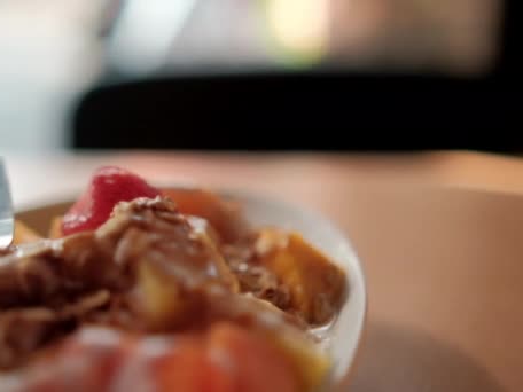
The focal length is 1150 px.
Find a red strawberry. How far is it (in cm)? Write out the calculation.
Position in the image: (104, 198)
Endpoints: (63, 226), (139, 177)
Apparent span = √((139 − 63)² + (226 − 177)²) = 90 px
True span ≈ 2.5 cm
Distance = focal length × true span / apparent span = 1150 × 2.5 / 90 = 31.9 cm
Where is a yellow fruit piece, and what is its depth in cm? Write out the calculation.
Position in the image: (303, 274)
Endpoints: (264, 229), (335, 311)
Apparent span = √((335 − 264)² + (311 − 229)²) = 108 px
True span ≈ 3.0 cm
Distance = focal length × true span / apparent span = 1150 × 3.0 / 108 = 31.9 cm
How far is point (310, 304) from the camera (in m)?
0.310
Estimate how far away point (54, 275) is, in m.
0.259
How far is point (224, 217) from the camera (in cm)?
35.3
